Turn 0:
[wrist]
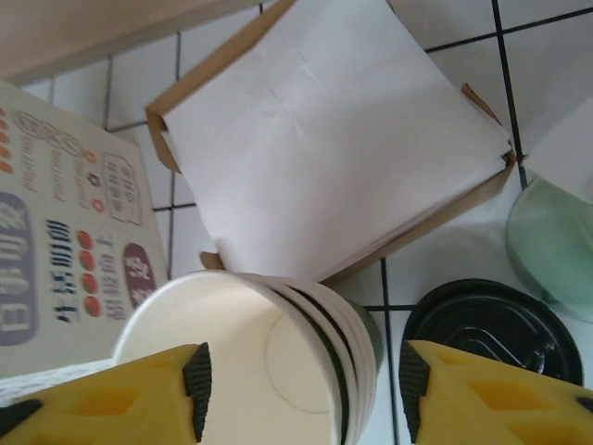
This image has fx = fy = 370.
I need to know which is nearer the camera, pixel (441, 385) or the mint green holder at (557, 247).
pixel (441, 385)

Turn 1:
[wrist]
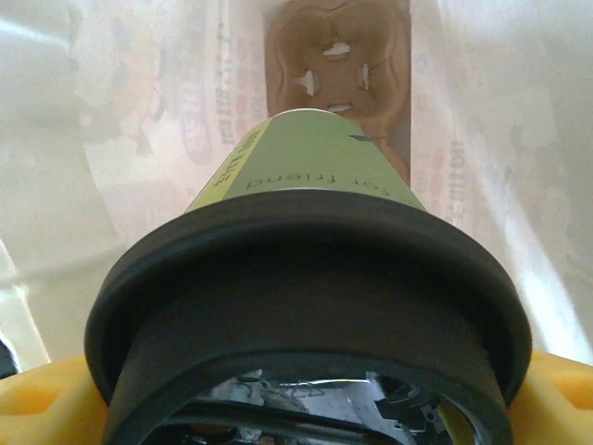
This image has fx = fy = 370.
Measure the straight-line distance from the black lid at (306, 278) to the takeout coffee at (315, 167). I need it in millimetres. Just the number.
30

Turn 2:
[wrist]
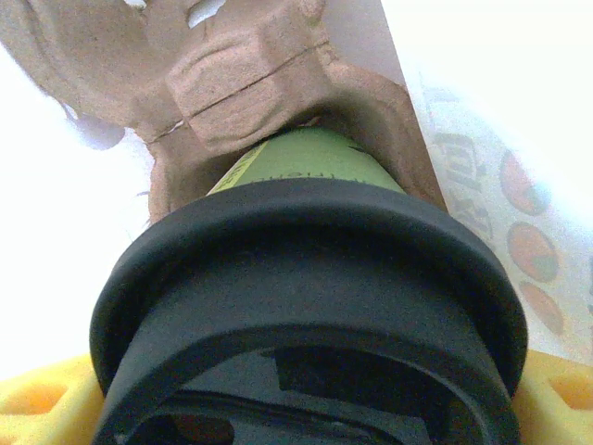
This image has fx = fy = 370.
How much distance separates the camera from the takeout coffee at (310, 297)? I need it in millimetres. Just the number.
55

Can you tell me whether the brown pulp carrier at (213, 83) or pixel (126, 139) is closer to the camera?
brown pulp carrier at (213, 83)

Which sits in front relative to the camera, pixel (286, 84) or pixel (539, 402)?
pixel (539, 402)

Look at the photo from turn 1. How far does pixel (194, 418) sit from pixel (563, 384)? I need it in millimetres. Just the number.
69

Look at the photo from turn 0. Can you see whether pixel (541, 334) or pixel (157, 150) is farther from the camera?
pixel (157, 150)

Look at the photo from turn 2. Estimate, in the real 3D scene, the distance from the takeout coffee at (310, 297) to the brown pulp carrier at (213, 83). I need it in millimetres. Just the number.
95

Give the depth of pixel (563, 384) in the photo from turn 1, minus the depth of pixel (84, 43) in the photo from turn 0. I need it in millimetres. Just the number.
-382

